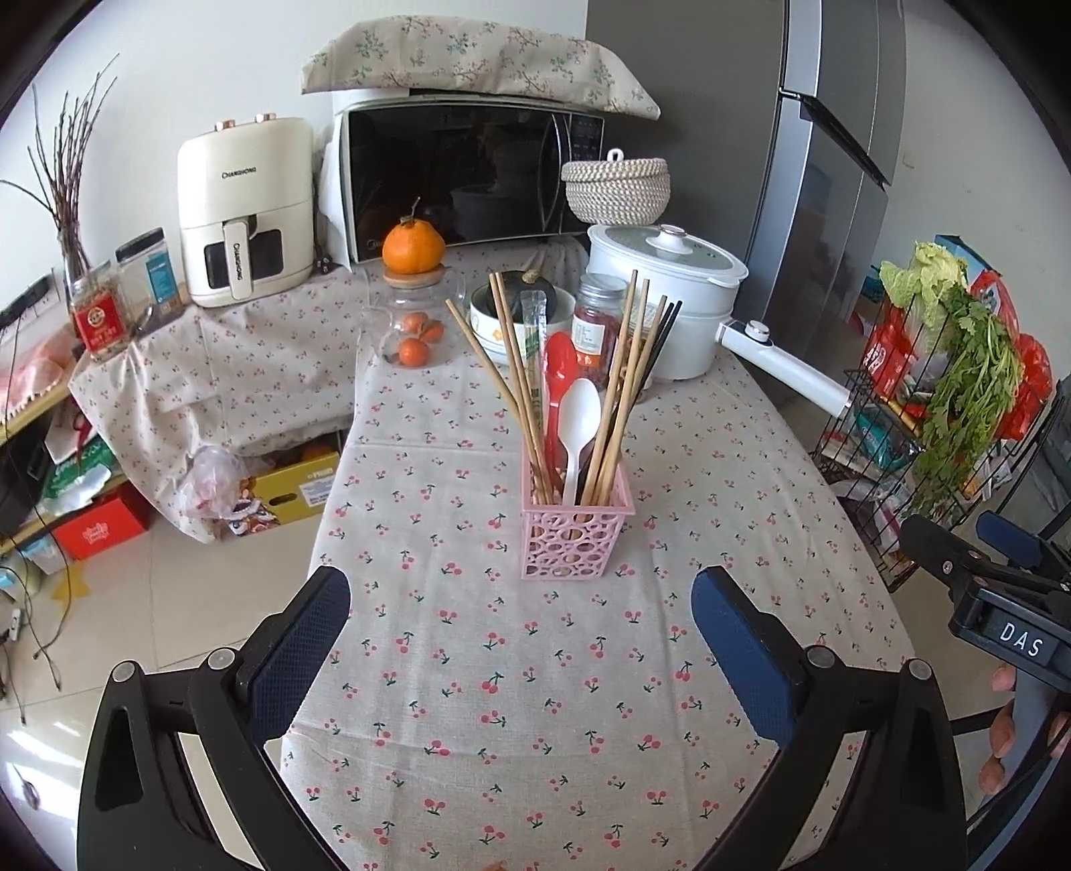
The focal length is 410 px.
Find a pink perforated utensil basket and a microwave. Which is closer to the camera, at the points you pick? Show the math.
Pink perforated utensil basket: at (552, 549), depth ≈ 30.9 cm
Microwave: at (477, 161), depth ≈ 52.7 cm
Compare the depths: 30.9 < 52.7
Closer to the camera: pink perforated utensil basket
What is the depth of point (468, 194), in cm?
56.2
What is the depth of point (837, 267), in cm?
75.5
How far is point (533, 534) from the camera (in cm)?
29.7
